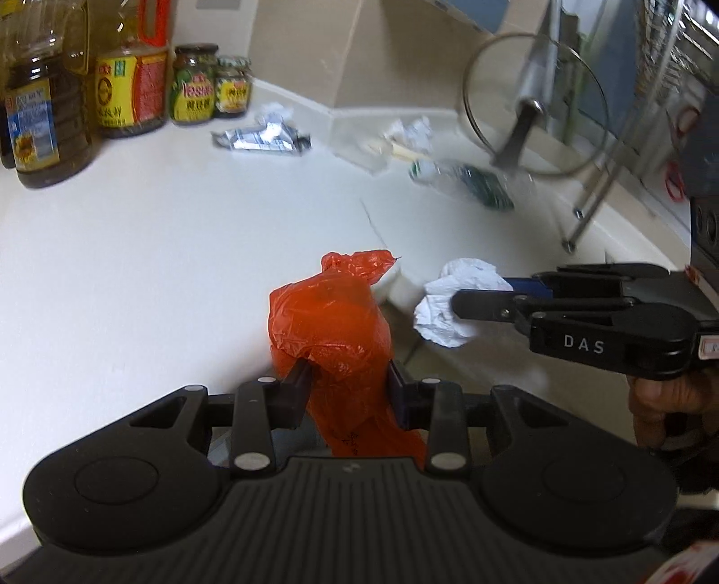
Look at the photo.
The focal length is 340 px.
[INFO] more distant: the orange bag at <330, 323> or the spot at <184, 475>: the orange bag at <330, 323>
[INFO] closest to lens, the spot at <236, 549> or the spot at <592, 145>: the spot at <236, 549>
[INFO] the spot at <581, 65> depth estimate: 49.2 centimetres
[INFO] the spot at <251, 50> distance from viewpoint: 45.1 centimetres
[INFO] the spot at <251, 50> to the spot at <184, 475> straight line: 60.7 centimetres
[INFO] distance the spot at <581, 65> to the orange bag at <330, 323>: 81.0 centimetres
